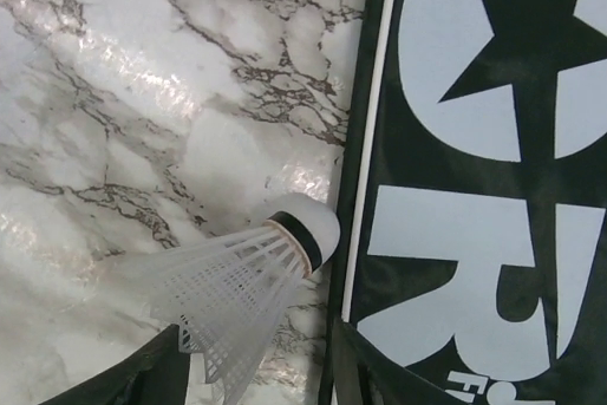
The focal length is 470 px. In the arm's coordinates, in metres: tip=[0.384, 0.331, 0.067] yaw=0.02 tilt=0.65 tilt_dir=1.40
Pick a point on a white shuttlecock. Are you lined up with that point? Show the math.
White shuttlecock: pixel (226, 287)
Spot straight below the gripper: (252, 311)
Error right in the image ≈ -0.009 m
Error up in the image ≈ 0.010 m
Image right, in the arm's axes = (cos(yaw), sin(yaw)) = (cos(0.02), sin(0.02)) = (1.000, 0.020)
Image up, in the arm's axes = (-sin(yaw), cos(yaw)) = (-0.020, 1.000)
Move = error right · image right + error up · image up = -0.009 · (1.000, 0.020) + 0.010 · (-0.020, 1.000) = (-0.009, 0.010) m
Goal = tip + move = (0.384, 0.331) + (-0.009, 0.010) = (0.375, 0.341) m
Distance to move = √((-0.009)² + 0.010²) = 0.013 m
Lined up (within 0.02 m)? 0.013 < 0.02, so yes
